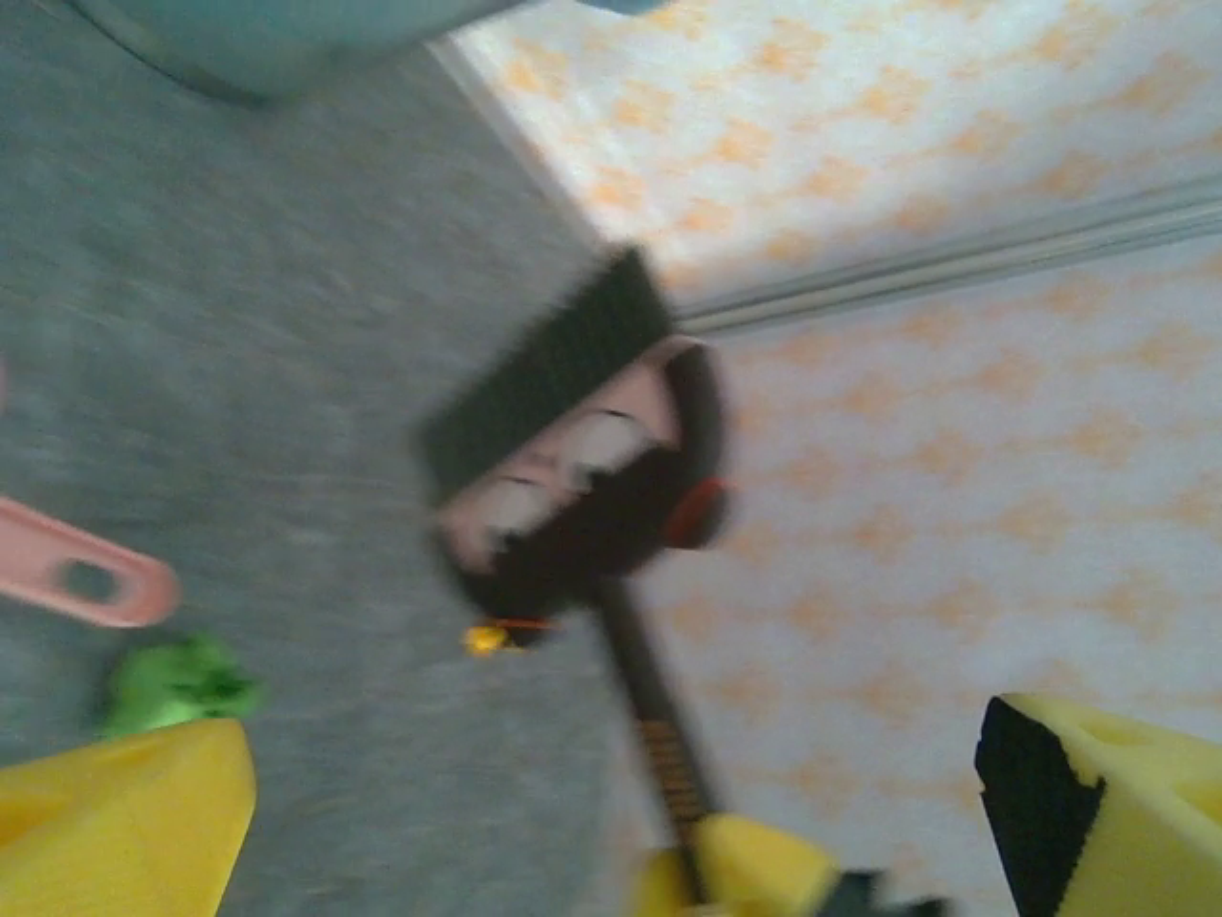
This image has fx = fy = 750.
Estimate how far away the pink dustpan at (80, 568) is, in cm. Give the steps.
Actual size ≈ 2.7 cm
Opposite edges: (62, 612), (94, 536)
Size in the image = √((94 − 62)² + (612 − 536)²) = 82 px
Distance = focal length × actual size ÷ size in the image = 750 × 2.7 ÷ 82 = 24.7 cm
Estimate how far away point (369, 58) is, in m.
0.367
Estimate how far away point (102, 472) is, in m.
0.308
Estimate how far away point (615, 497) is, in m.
0.277
